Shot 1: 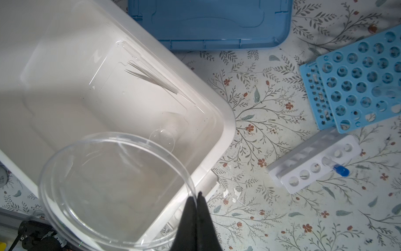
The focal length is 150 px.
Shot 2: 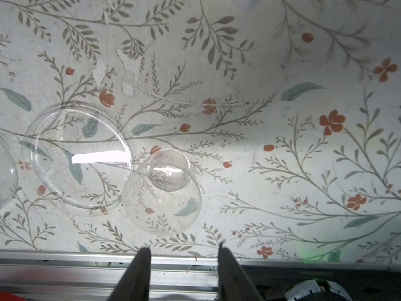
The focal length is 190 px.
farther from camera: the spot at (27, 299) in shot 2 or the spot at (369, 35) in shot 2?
The spot at (27, 299) in shot 2 is further away.

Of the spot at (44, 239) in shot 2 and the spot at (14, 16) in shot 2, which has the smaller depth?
The spot at (14, 16) in shot 2 is closer.

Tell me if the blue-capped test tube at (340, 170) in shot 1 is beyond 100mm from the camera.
yes

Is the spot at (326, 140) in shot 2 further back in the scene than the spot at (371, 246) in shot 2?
no

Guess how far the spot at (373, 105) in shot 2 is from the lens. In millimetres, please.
The depth is 159mm.

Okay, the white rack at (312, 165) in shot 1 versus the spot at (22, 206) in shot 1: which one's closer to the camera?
The white rack at (312, 165) in shot 1 is in front.

